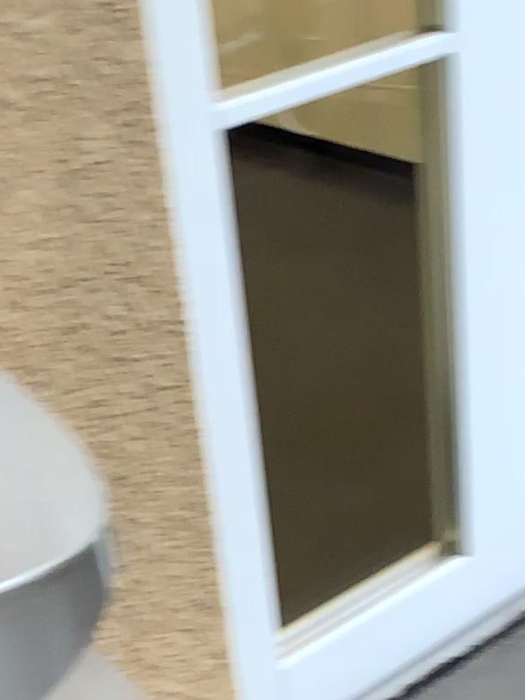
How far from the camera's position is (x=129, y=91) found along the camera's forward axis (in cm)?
135

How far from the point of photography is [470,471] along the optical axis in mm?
2073

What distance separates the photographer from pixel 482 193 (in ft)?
6.14

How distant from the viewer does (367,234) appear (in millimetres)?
3783

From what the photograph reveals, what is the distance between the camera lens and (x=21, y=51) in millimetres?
1262

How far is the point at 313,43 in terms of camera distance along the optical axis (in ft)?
13.9

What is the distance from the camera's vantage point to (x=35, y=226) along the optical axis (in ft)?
4.33

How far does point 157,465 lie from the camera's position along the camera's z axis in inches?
58.9

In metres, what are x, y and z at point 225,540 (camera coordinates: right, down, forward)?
(-0.04, 0.22, 1.65)

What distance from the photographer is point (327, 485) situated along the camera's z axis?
2.64m

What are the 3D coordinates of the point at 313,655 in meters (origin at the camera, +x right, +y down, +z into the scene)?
(0.07, 0.42, 1.97)
